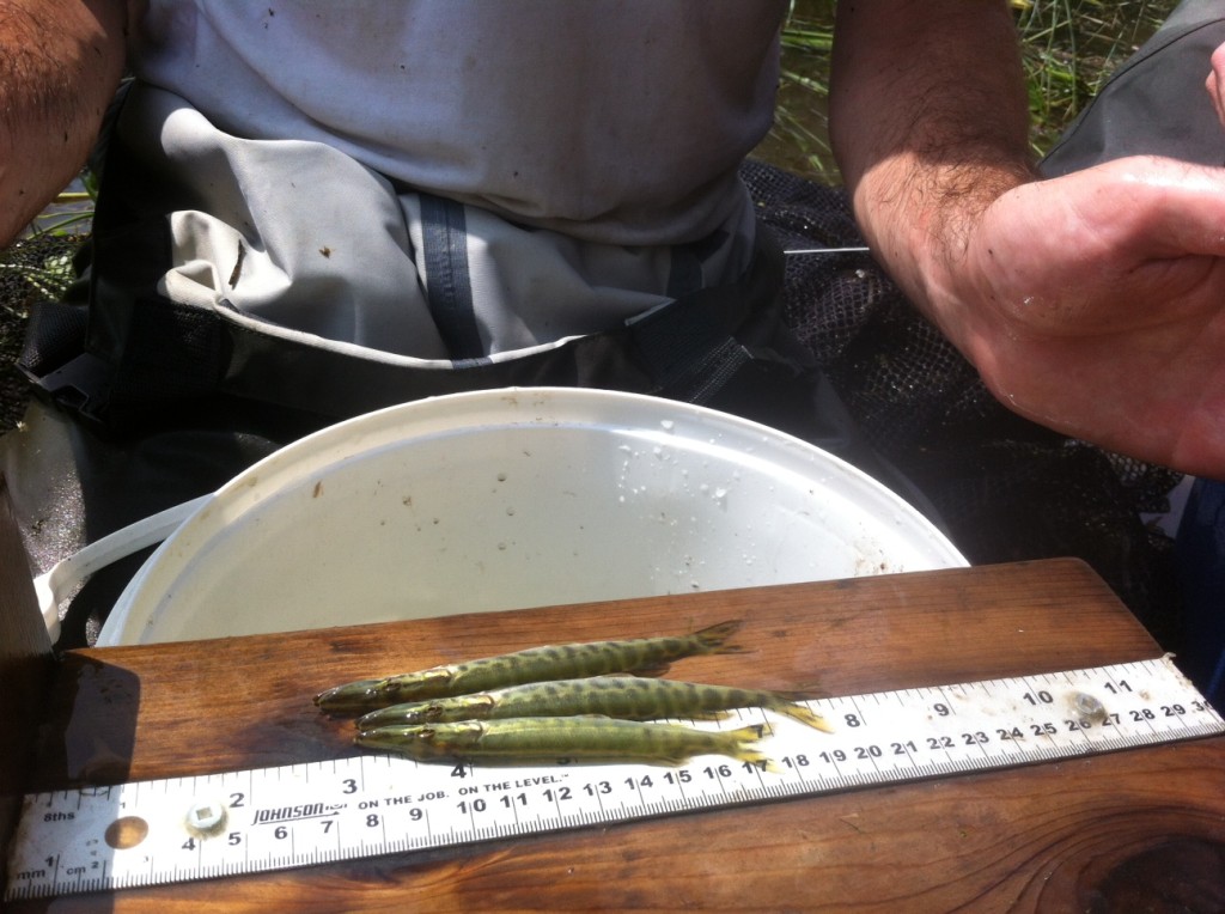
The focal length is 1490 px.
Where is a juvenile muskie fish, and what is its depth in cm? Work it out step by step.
Position in the image: (597, 702)
Endpoints: (358, 720), (810, 695)
Size in pixels = sqrt((810 - 358)^2 + (720 - 695)^2) = 453 px
Physical size: about 11.6 cm
Depth = focal length * physical size / size in pixels = 1490 * 11.6 / 453 = 38.2 cm
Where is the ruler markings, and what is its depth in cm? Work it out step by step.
Position in the image: (579, 796)
Endpoints: (13, 855), (1206, 710)
Size in pixels = sqrt((1206 - 13)^2 + (855 - 710)^2) = 1202 px
Physical size: about 28.8 cm
Depth = focal length * physical size / size in pixels = 1490 * 28.8 / 1202 = 35.7 cm
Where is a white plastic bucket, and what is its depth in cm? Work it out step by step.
Position in the image: (515, 517)
Endpoints: (153, 554), (907, 505)
Size in pixels = sqrt((907 - 153)^2 + (554 - 505)^2) = 756 px
Physical size: about 24.4 cm
Depth = focal length * physical size / size in pixels = 1490 * 24.4 / 756 = 48.1 cm
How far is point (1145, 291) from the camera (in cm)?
41.3
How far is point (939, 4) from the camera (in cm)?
57.8
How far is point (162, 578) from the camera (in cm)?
41.6
